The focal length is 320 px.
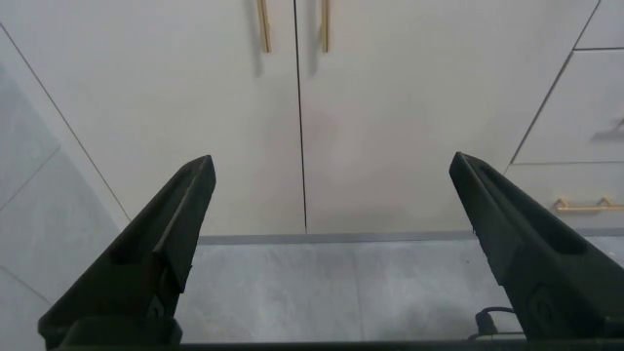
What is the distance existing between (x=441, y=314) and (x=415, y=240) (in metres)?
0.198

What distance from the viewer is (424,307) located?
73.2 cm

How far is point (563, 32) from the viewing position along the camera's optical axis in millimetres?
434

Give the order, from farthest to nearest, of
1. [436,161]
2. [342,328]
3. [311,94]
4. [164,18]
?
1. [342,328]
2. [436,161]
3. [311,94]
4. [164,18]

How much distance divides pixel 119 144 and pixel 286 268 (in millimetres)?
464

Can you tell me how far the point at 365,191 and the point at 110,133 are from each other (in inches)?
18.67

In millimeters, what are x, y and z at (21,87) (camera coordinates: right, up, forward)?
(-437, 141, 481)

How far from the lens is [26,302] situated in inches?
19.63

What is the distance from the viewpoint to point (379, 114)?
0.518 meters

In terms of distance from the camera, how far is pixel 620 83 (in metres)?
0.492

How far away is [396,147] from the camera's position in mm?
569

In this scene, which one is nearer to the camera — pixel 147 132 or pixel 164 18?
pixel 164 18

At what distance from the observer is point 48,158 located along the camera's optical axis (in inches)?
20.89

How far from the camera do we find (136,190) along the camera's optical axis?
63.9 cm

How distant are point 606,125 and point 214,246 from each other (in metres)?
0.864

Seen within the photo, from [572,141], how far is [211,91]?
63.5 cm

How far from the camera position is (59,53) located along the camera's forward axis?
44.4cm

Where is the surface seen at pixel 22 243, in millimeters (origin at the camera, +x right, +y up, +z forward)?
(-444, -98, 491)

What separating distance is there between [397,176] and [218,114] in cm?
34.8

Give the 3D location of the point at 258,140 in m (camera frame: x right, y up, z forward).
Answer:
(-0.089, 0.068, 0.553)

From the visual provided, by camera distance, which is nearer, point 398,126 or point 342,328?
point 398,126

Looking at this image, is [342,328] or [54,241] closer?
[54,241]

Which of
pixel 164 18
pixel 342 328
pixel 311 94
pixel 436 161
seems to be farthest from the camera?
pixel 342 328
